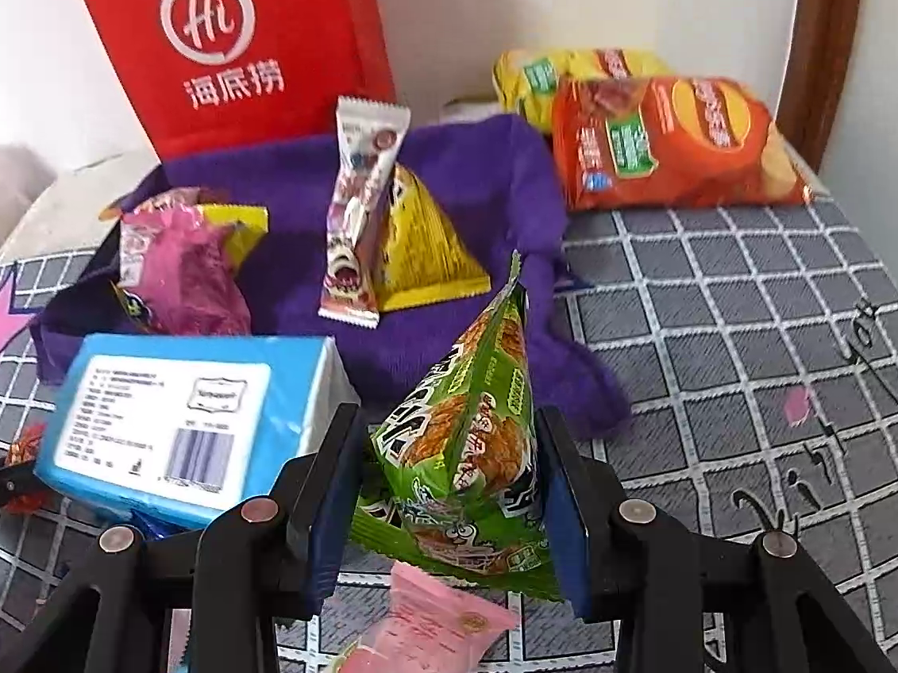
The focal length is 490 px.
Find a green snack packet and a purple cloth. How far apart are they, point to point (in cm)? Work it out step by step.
Green snack packet: pixel (470, 451), depth: about 8.6 cm
Purple cloth: pixel (487, 182), depth: about 33.5 cm
Difference across the image: about 10.9 cm
Depth difference = 33.5 - 8.6 = 24.9 cm
Total distance = sqrt(difference across the image^2 + depth difference^2) = sqrt(10.9^2 + 24.9^2) = 27.2 cm
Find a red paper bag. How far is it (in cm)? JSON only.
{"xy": [237, 7], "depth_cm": 29.1}
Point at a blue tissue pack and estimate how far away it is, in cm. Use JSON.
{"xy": [185, 428], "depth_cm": 17.2}
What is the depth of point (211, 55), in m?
0.321
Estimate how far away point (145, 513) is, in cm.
15.6
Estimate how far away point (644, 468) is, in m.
0.197
